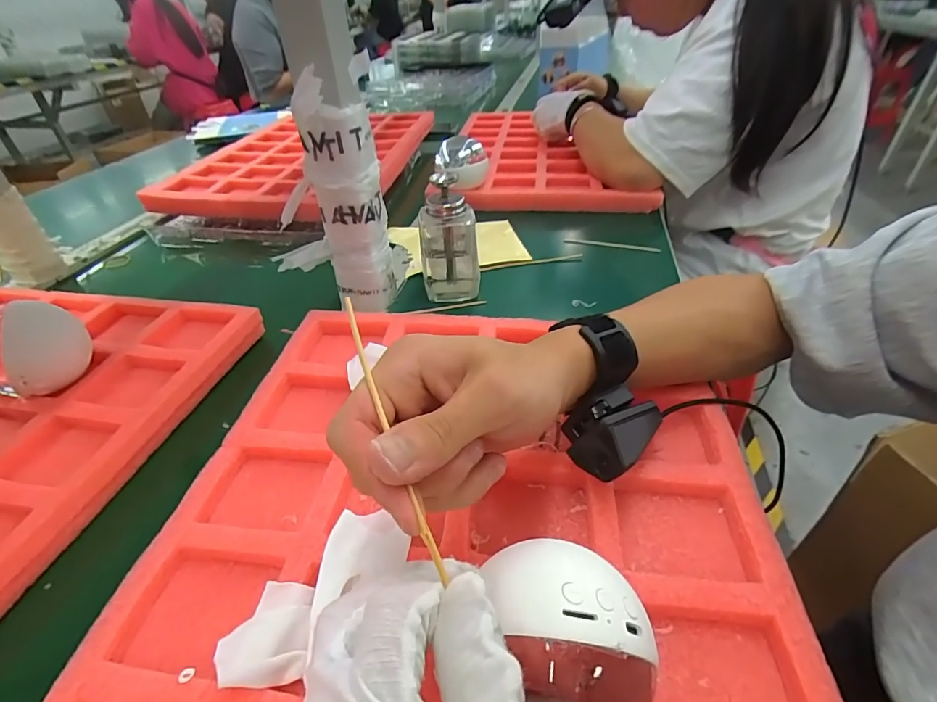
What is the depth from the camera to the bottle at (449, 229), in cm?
45.2
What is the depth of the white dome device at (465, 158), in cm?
63.9
